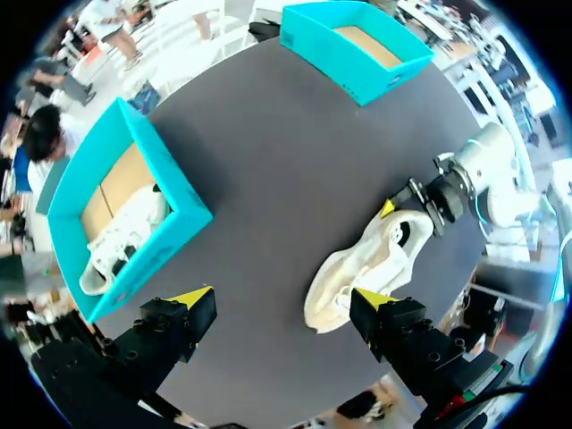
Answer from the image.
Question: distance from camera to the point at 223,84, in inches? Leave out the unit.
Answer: 13.6

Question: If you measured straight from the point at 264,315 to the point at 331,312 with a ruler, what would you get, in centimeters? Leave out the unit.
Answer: 13.8

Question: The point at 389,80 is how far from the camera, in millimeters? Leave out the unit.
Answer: 280

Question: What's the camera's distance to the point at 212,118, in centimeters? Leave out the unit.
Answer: 34.2

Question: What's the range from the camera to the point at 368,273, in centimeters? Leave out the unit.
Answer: 25.8

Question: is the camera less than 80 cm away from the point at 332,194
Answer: Yes.

